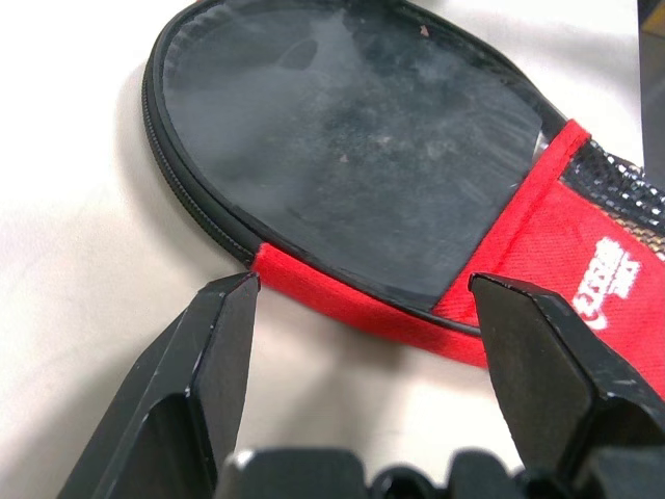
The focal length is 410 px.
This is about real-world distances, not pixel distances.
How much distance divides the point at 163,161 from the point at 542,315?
0.363 feet

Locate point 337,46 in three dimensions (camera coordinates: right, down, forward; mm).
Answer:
(2, -93, 184)

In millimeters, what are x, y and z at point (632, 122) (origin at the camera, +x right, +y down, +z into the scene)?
(176, -76, 236)

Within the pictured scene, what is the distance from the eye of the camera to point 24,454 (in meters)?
0.087

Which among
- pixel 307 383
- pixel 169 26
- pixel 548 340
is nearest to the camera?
pixel 548 340

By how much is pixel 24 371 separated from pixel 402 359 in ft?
0.319

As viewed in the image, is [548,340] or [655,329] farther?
[655,329]

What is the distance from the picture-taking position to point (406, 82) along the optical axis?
18.6 centimetres

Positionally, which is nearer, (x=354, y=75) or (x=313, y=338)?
(x=313, y=338)

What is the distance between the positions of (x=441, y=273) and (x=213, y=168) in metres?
0.079

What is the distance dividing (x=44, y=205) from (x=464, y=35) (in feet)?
0.666

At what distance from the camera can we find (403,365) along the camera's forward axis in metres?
0.121

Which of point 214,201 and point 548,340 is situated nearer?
point 548,340

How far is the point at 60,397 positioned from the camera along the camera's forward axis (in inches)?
3.72

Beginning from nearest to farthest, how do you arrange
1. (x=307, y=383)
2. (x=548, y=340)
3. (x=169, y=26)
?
(x=548, y=340) < (x=307, y=383) < (x=169, y=26)

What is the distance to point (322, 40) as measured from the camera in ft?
0.603

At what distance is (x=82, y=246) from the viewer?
0.115 metres

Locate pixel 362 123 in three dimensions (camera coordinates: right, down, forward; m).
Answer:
(0.012, -0.051, 0.163)

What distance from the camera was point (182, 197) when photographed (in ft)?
0.404

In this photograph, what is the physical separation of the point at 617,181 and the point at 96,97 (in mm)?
208

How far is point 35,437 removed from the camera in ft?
0.293

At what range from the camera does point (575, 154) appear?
17.1cm

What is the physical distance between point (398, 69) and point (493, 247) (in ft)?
0.332
